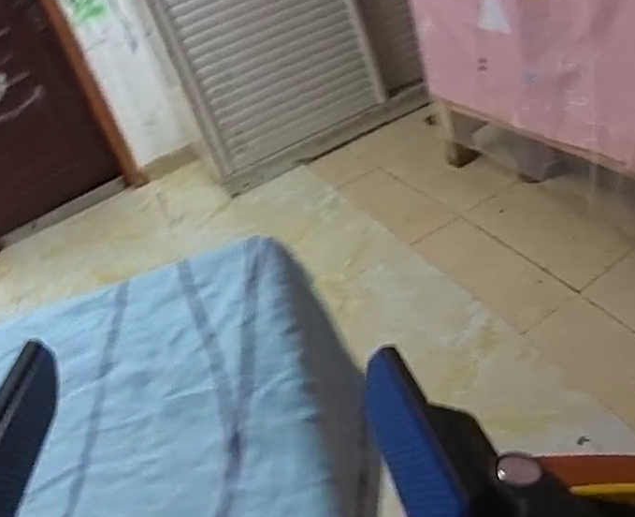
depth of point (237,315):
34 cm
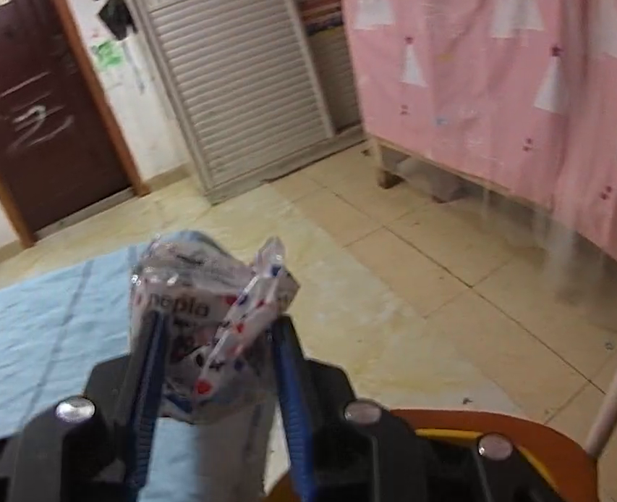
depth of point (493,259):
140 cm
